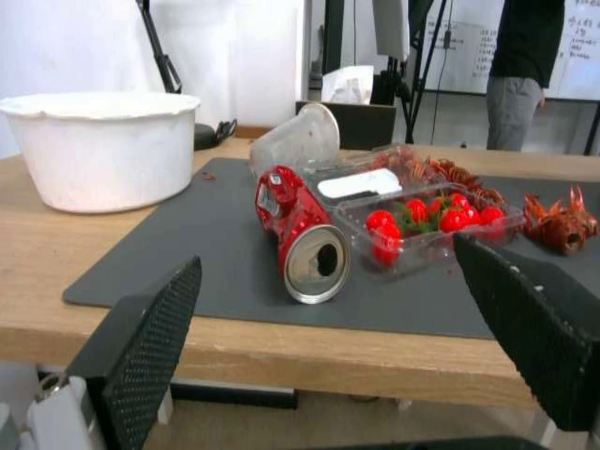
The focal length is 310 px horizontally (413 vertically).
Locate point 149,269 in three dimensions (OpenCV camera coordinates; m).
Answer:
(-0.137, 0.027, 0.275)

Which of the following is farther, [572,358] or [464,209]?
[464,209]

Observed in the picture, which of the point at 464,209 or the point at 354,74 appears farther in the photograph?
the point at 354,74

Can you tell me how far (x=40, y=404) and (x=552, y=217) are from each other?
0.440 metres

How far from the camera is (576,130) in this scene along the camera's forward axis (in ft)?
9.705

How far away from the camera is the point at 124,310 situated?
85mm

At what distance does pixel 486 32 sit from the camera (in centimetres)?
241.2

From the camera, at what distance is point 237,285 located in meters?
0.260

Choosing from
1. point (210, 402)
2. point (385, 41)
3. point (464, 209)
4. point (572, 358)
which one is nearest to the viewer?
point (572, 358)

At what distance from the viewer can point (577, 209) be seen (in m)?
0.366

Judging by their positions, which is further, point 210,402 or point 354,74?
point 210,402

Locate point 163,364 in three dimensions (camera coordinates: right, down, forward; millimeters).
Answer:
(-40, 30, 90)

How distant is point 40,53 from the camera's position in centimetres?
79.6

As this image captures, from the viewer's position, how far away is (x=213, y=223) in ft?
1.171

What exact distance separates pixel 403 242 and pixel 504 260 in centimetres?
18.2

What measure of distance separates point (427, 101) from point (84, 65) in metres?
2.641

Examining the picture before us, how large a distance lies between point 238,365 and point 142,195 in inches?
9.85

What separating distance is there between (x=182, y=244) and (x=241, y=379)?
149 millimetres

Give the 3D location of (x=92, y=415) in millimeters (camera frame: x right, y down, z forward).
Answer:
(-45, 31, 66)

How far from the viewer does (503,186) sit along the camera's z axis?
0.531 m

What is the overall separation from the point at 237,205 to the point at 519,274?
1.163 feet

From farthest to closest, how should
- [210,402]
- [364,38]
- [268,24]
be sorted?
[364,38], [210,402], [268,24]

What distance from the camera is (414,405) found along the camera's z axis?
1153mm
